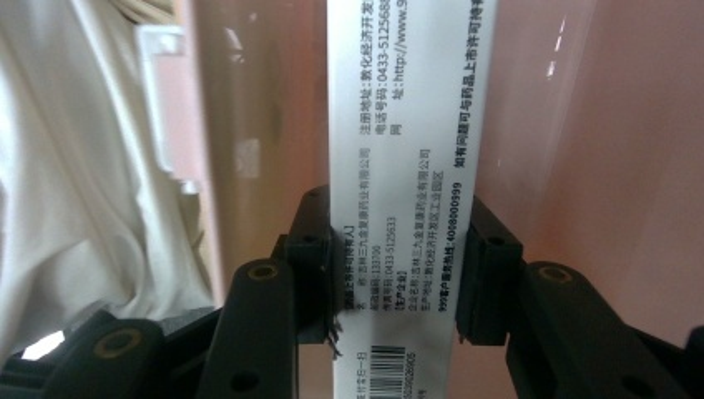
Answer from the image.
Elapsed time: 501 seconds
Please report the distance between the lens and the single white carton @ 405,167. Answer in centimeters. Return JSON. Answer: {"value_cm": 8}
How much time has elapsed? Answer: 501 seconds have elapsed.
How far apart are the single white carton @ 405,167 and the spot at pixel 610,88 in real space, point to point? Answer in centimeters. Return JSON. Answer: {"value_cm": 18}
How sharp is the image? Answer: Slightly soft and grainy, but some print is legible.
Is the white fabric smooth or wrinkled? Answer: Wrinkled, with loose folds.
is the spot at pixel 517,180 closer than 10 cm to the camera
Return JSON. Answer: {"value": false}
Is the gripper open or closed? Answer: The gripper is partly open, with its jaws on either side of a white box.
